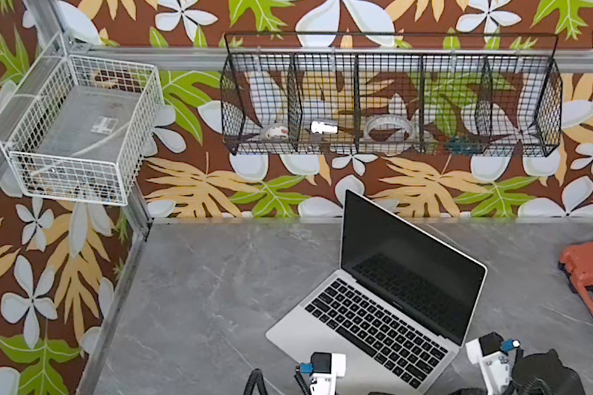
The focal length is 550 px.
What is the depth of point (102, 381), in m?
0.987
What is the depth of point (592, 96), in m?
1.021
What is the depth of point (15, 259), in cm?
83.6
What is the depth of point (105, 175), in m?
0.784
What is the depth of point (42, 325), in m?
0.899
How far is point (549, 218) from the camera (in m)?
1.259
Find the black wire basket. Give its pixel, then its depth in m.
(296, 93), 0.979 m
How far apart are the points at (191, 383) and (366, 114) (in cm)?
58.7
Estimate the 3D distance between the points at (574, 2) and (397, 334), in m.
0.635
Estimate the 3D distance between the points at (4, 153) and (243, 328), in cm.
47.8
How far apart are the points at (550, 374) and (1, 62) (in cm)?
87.5
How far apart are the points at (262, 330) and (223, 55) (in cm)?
49.0
